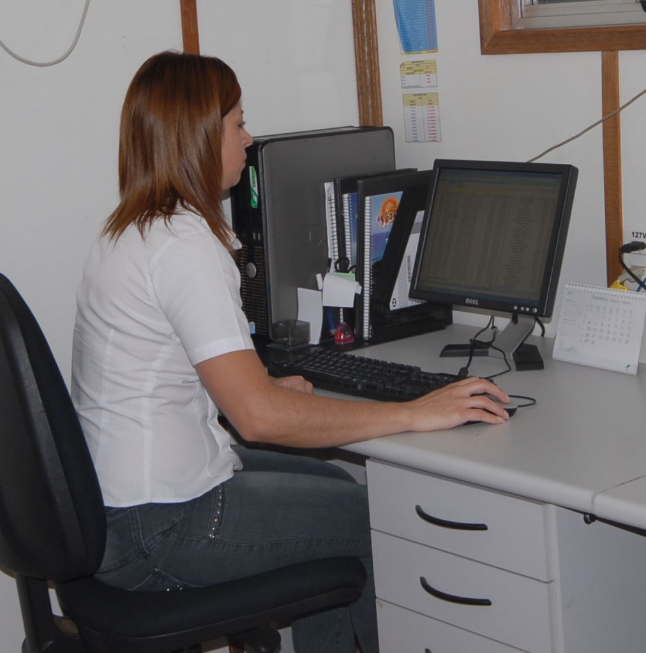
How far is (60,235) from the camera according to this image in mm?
2023

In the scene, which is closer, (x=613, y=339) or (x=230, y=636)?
(x=230, y=636)

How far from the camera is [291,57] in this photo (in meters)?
2.38

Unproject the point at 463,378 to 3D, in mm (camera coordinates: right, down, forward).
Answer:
(260, 97, 1756)

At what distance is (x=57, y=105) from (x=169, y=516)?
3.15 feet

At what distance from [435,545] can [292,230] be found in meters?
0.89

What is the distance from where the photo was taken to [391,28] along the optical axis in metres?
2.39

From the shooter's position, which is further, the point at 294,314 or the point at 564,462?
the point at 294,314

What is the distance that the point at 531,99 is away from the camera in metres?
2.10

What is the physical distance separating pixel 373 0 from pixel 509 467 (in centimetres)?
147

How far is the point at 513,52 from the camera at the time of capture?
210 centimetres

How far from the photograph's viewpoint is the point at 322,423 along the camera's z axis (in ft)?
5.01

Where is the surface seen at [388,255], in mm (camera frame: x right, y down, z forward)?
(149, -162, 2156)

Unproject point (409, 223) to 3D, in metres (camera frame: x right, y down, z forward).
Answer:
(0.20, -0.24, 2.16)

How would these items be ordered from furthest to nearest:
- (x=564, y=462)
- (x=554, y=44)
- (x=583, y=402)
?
(x=554, y=44) → (x=583, y=402) → (x=564, y=462)

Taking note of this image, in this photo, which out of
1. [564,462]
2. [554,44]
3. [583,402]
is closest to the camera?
[564,462]

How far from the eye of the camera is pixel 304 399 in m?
1.52

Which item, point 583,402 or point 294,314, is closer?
point 583,402

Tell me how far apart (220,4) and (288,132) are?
36 centimetres

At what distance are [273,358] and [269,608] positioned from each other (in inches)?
28.0

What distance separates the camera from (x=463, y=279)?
2021 millimetres

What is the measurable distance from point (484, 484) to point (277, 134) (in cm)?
121

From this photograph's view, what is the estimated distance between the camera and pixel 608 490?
1.29 meters
